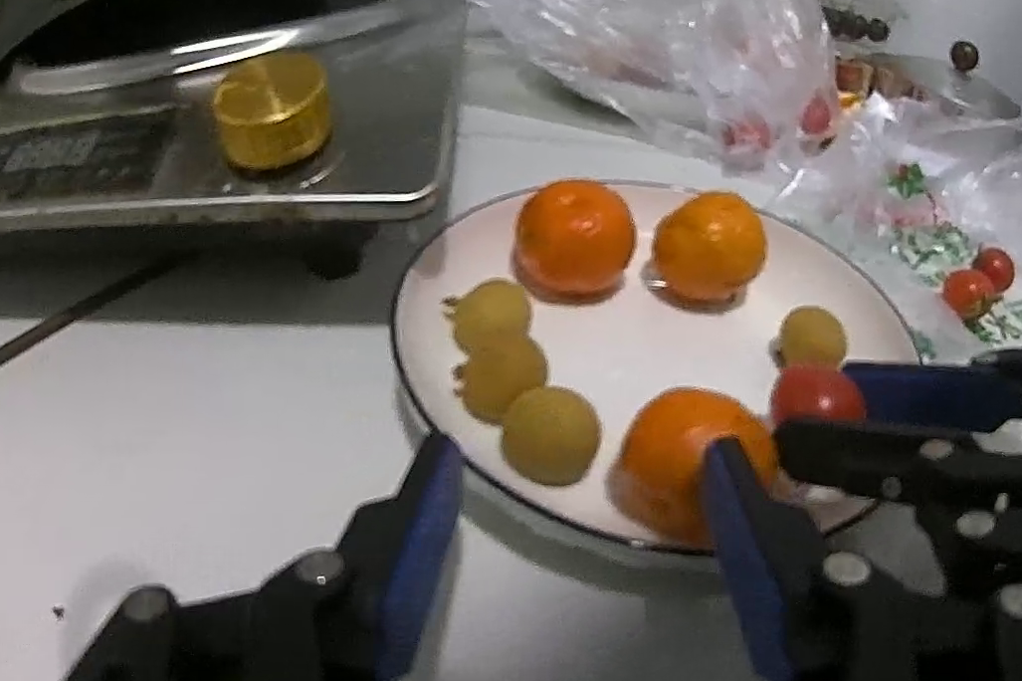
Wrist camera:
What would you say the width of the orange @ (577,229) is? Use inches. -> 1.7 inches
So how far away from us is the round white ceramic plate in this picture? Use inches. -> 8.5 inches
Find the distance between the round white ceramic plate @ (632,345) and the orange @ (577,229). Use inches. -> 1.8 inches
